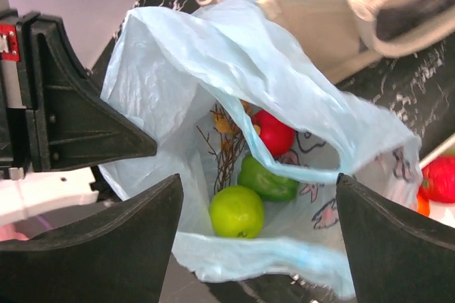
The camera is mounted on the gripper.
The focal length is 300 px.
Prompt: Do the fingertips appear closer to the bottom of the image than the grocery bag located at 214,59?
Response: Yes.

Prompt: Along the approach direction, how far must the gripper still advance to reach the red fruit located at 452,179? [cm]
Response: 11.2 cm.

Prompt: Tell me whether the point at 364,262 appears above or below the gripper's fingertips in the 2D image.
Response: Below.

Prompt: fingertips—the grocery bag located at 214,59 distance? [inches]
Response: 3.5 in.

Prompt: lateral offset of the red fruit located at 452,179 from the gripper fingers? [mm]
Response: Right 235 mm.

